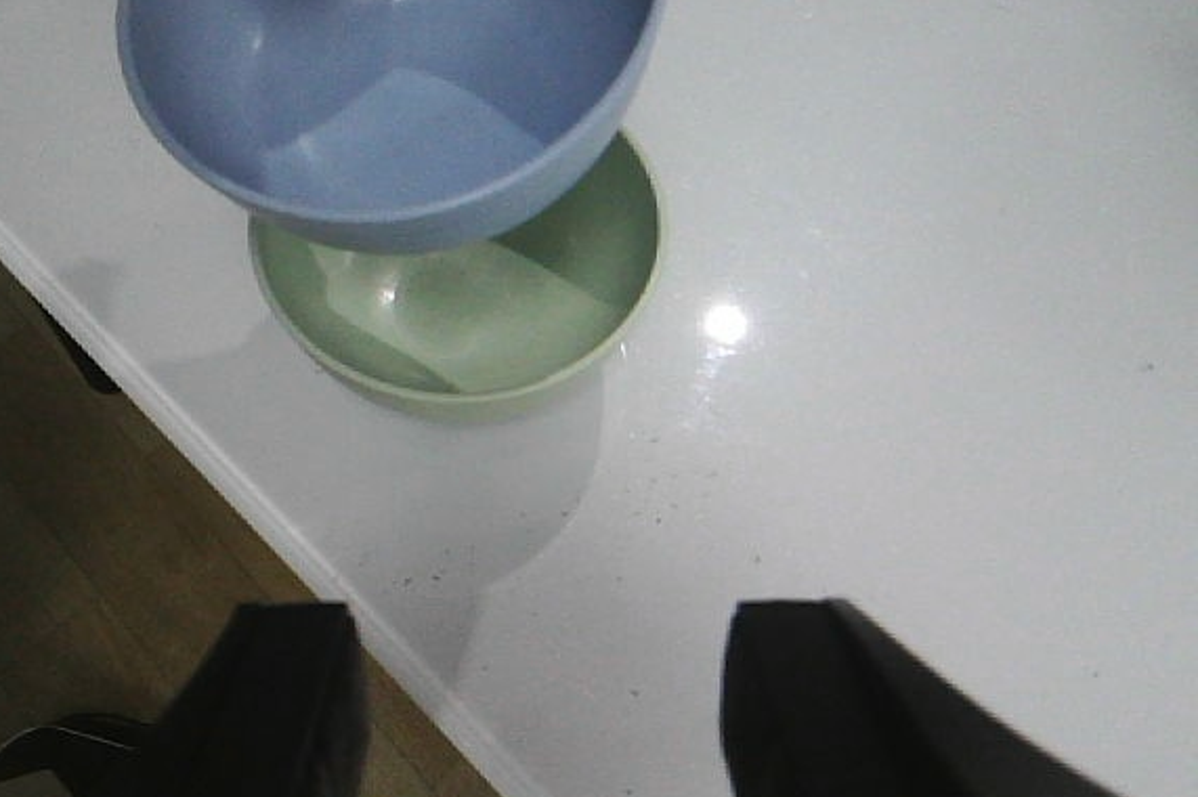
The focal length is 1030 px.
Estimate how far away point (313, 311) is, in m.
0.340
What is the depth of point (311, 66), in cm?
32.0
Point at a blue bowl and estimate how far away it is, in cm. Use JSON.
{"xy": [389, 84], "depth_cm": 32.8}
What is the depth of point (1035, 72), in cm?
45.3
